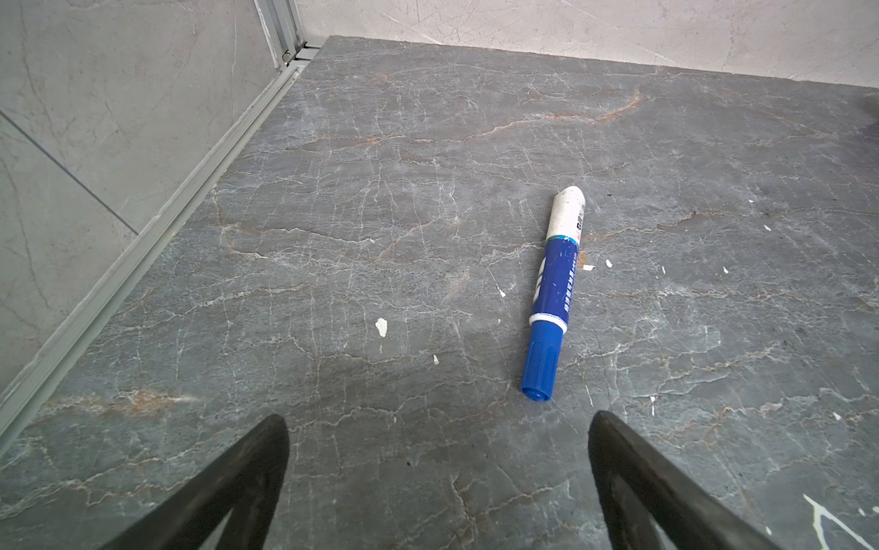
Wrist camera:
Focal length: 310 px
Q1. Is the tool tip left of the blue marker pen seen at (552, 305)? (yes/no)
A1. yes

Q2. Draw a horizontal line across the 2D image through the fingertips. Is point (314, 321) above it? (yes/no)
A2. yes

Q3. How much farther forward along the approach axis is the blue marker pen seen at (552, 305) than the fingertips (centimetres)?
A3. approx. 6.9 centimetres

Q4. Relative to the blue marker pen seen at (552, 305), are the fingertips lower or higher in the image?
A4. lower

